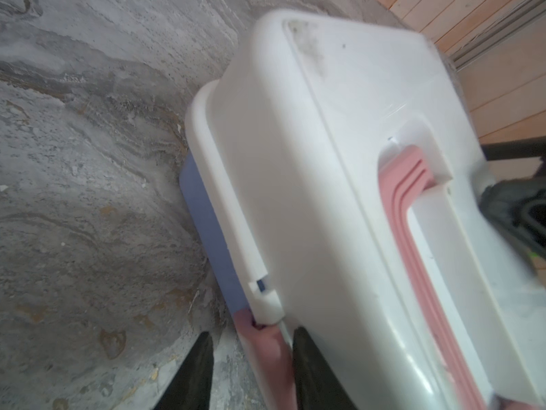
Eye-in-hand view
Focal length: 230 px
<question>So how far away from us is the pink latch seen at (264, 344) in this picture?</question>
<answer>9.3 centimetres</answer>
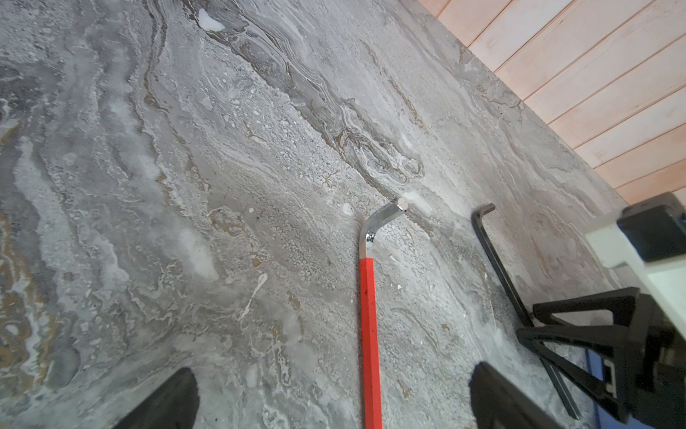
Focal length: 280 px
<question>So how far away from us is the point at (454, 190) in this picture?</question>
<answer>30.8 centimetres</answer>
